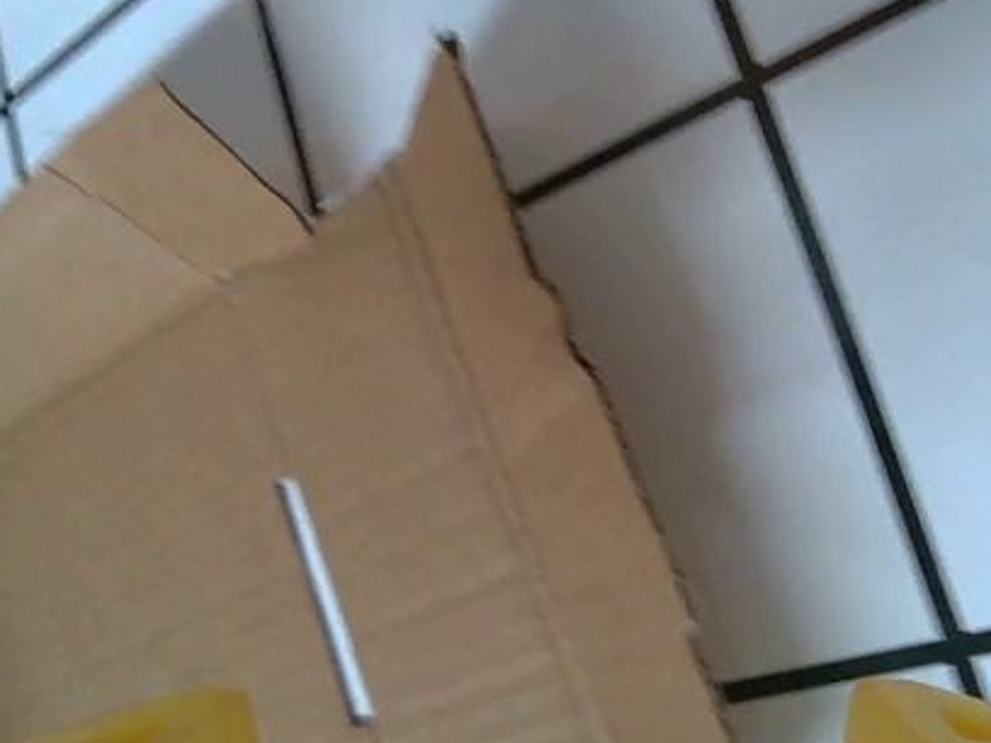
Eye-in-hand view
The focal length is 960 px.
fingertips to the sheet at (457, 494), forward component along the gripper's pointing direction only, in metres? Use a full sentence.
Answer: For the fingertips to be even with the sheet at (457, 494), the arm must advance 0.099 metres.
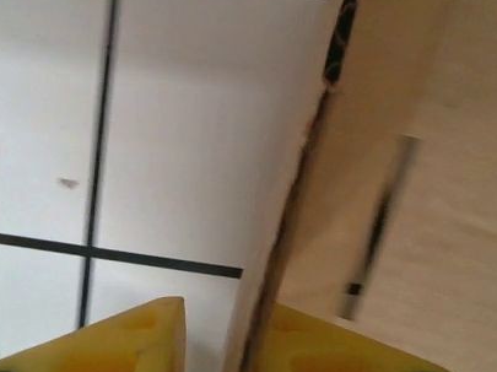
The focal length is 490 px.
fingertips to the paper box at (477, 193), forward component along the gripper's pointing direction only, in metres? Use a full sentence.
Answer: For the fingertips to be even with the paper box at (477, 193), the arm must advance 0.069 metres.
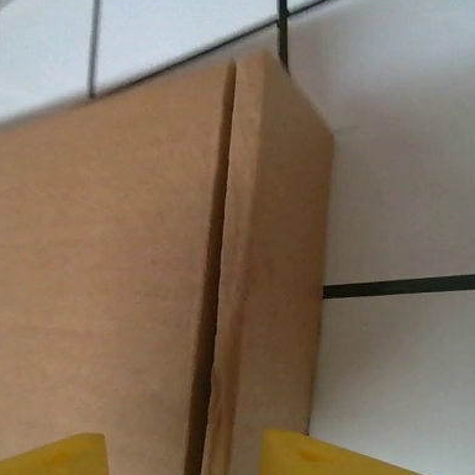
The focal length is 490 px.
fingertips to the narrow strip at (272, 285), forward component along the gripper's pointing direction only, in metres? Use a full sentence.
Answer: For the fingertips to be even with the narrow strip at (272, 285), the arm must advance 0.039 metres.
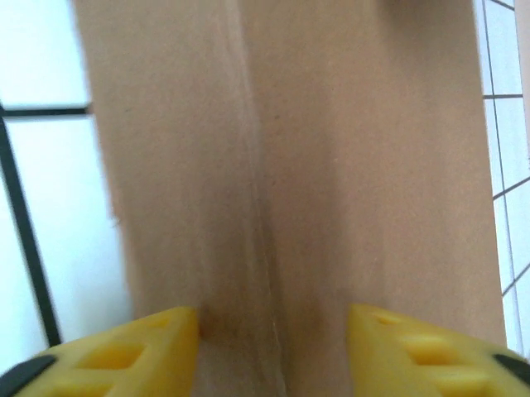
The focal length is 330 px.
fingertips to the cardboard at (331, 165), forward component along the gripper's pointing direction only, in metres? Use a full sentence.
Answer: For the fingertips to be even with the cardboard at (331, 165), the arm must advance 0.032 metres.
